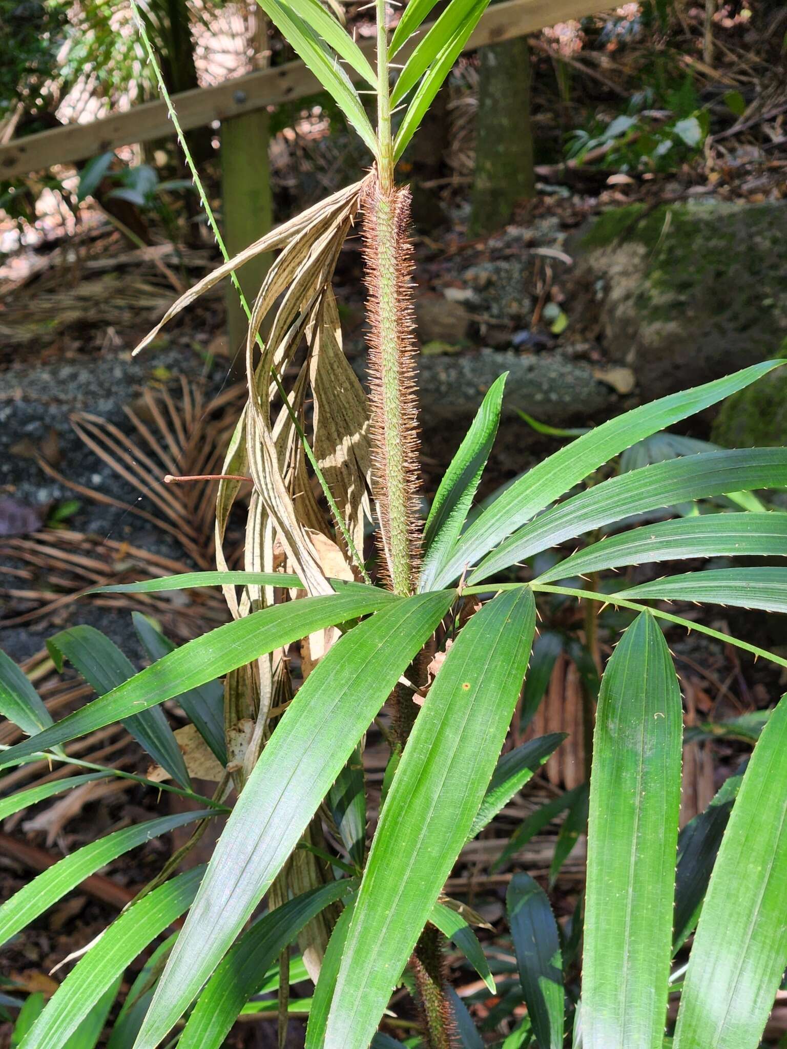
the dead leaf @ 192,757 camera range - 0.726 m
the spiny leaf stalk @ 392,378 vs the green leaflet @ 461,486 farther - the green leaflet
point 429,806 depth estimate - 0.470 m
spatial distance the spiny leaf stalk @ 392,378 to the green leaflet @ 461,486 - 0.103 m
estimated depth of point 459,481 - 0.645 m
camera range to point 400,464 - 0.567 m
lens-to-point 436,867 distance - 0.460 m
